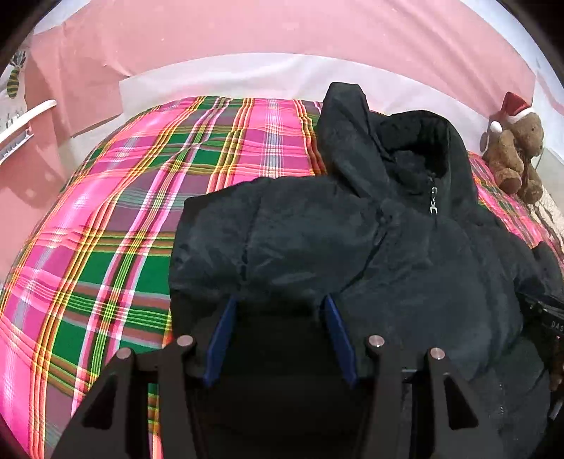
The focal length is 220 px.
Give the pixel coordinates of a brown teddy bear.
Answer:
(514, 149)

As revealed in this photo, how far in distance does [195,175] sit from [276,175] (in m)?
0.107

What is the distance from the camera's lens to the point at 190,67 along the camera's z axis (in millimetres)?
441

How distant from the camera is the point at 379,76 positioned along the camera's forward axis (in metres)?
0.454

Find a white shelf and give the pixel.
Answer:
(24, 120)

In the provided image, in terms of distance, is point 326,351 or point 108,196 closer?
point 326,351

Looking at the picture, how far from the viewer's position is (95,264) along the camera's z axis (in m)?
0.151

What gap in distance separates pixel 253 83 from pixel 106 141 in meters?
0.422

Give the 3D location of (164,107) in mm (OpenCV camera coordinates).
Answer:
(-313, -369, 450)

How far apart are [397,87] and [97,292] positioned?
81.0 cm

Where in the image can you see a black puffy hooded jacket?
(405, 264)

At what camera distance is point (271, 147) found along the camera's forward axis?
32.4 centimetres

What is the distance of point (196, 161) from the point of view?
27.6cm

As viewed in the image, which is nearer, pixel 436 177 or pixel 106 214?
pixel 106 214

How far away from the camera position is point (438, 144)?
10.21 inches

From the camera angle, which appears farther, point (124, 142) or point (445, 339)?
point (124, 142)

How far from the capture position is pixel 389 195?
19.5cm

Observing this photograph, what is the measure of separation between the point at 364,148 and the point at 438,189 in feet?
0.347

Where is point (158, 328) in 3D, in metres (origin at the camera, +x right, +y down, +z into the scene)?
(-0.085, 0.060, 0.128)

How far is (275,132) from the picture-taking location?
14.03 inches
